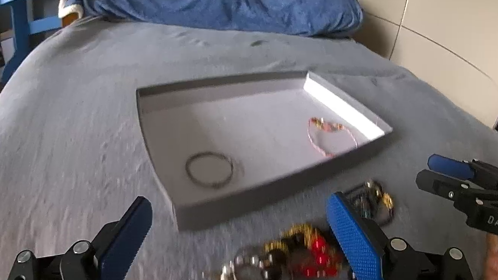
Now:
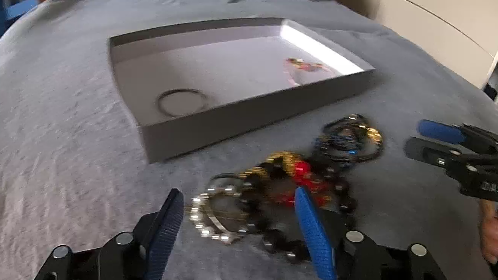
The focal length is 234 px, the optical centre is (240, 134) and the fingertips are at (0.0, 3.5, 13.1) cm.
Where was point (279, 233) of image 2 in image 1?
out of view
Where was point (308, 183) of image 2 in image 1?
[323, 256]
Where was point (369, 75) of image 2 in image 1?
[388, 135]
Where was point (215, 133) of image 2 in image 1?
[243, 208]
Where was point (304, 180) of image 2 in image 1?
[319, 253]
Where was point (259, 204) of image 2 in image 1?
[280, 275]
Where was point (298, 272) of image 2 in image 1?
out of view
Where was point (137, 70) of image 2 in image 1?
[165, 125]
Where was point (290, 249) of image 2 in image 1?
out of view
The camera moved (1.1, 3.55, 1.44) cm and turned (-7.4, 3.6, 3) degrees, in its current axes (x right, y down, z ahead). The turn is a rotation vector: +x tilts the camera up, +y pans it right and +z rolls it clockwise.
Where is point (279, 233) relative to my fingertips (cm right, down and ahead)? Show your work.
In image 1: out of view, so can't triangulate
Depth by eye: about 12.1 cm
Right of the camera: about 2.2 cm
Down from the camera: about 5.5 cm
From the fingertips = (right, down, depth) - fingertips = (2.2, 5.5, 12.1) - (0.0, 3.5, 13.1) = (2.2, 2.0, -1.0) cm
Between the fingers? maybe
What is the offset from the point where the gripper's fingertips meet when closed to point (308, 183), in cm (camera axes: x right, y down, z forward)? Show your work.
In image 1: (323, 256)
Lens distortion: too large to triangulate
Depth by eye: about 15.4 cm
Right of the camera: about 4.7 cm
Down from the camera: about 3.3 cm
From the fingertips = (right, down, depth) - fingertips = (4.7, 3.3, 15.4) - (0.0, 3.5, 13.1) = (4.7, -0.2, 2.3) cm
Between the fingers? no
